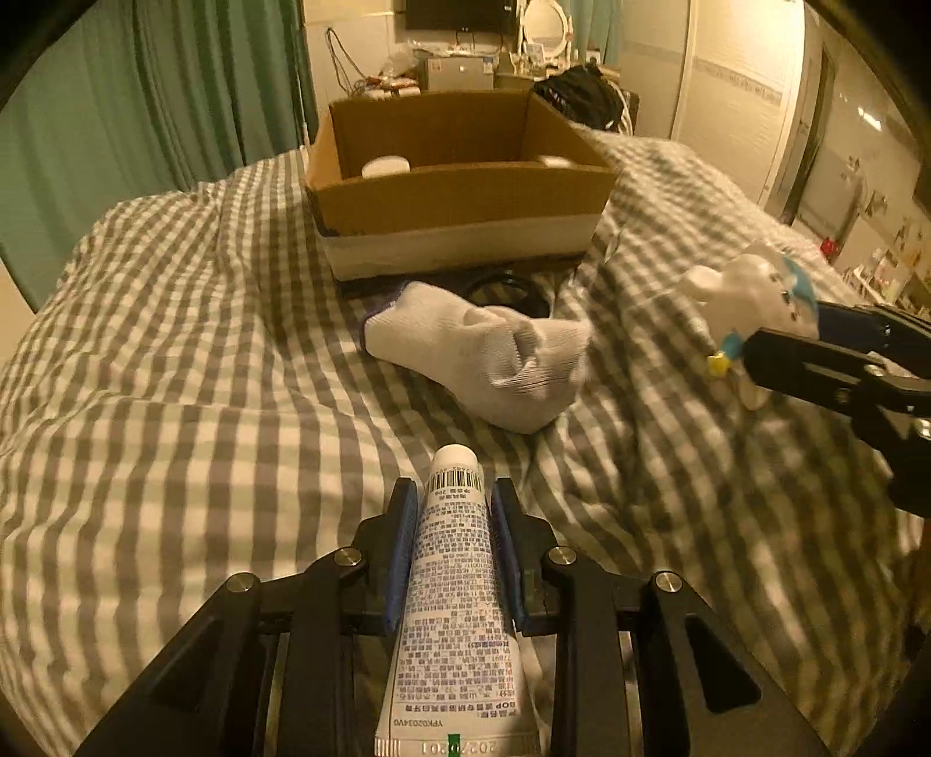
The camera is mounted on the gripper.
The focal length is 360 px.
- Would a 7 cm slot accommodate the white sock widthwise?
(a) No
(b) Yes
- (b) Yes
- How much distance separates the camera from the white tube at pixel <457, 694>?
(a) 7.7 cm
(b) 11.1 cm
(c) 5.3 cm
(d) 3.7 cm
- (c) 5.3 cm
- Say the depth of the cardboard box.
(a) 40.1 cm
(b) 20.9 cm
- (b) 20.9 cm
